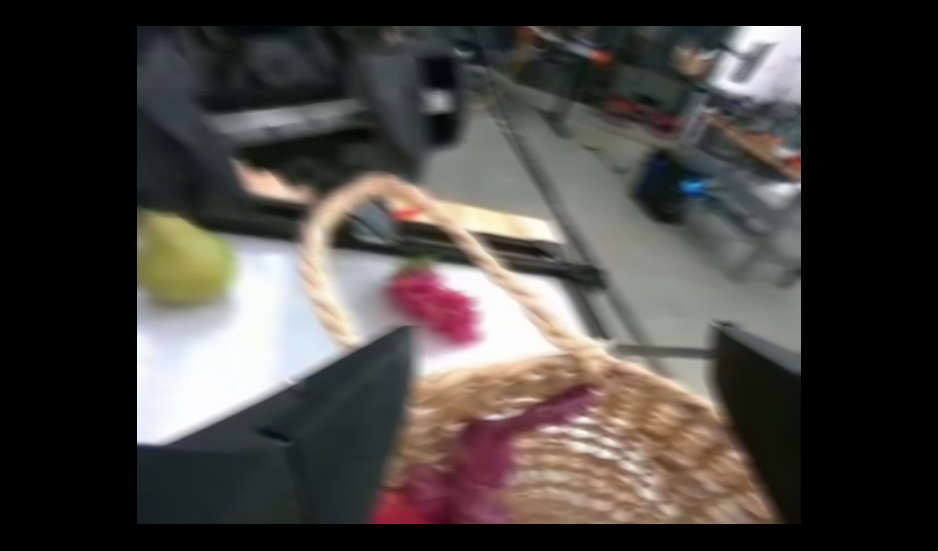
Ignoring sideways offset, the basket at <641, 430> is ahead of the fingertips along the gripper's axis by 6.8 inches.
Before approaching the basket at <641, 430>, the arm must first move 2.8 inches right and 6.7 inches down.
